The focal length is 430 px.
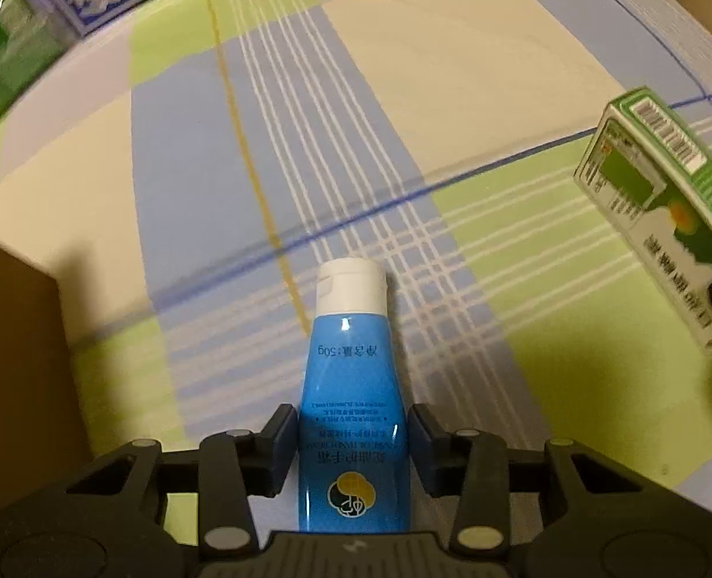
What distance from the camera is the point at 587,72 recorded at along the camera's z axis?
0.211 metres

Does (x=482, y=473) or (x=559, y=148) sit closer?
(x=482, y=473)

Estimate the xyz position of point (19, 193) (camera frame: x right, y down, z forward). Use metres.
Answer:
(-0.249, -0.075, 0.243)

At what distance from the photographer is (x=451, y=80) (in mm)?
218

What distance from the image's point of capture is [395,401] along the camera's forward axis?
0.145 meters

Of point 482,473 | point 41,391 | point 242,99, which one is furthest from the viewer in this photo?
point 242,99

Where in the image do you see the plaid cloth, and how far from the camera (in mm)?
(273, 133), 220 mm

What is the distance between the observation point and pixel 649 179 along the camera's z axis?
0.140m

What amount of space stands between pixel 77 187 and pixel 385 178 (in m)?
0.197

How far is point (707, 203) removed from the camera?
4.70 inches

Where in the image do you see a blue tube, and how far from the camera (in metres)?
(352, 405), 0.141 metres

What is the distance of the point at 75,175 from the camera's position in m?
0.237

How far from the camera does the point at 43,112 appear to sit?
0.271 m

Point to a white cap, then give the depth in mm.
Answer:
[351, 288], 160 mm

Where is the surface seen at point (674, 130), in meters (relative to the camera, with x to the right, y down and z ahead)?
(0.129, -0.067, 0.132)

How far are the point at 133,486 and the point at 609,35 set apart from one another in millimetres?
340

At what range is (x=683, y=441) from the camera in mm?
141

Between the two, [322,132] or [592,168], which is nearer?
[592,168]

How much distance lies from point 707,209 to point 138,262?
0.851 feet

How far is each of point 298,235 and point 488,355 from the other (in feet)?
0.328
